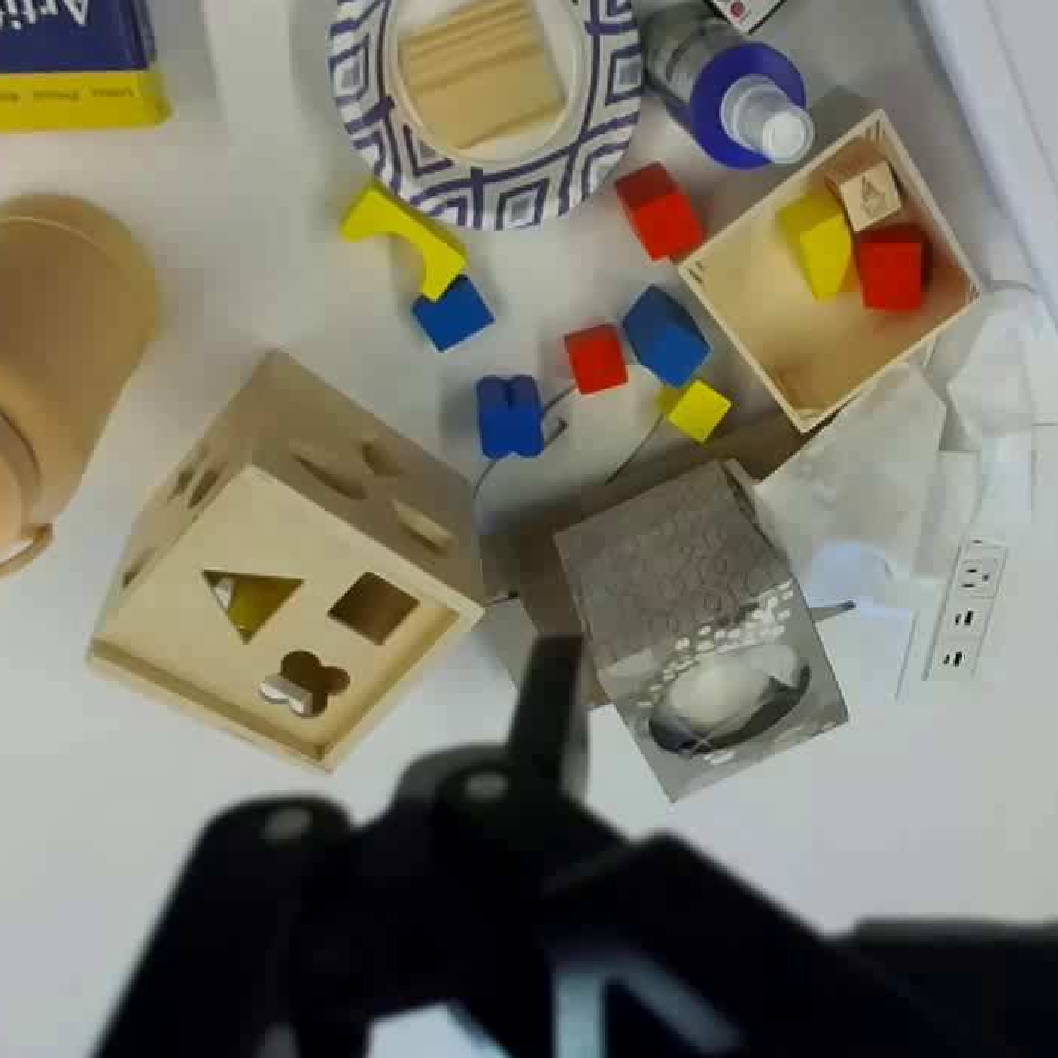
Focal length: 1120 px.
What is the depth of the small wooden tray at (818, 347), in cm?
64.0
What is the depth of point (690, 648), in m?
0.641
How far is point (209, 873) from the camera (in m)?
0.100
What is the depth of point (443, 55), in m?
0.543
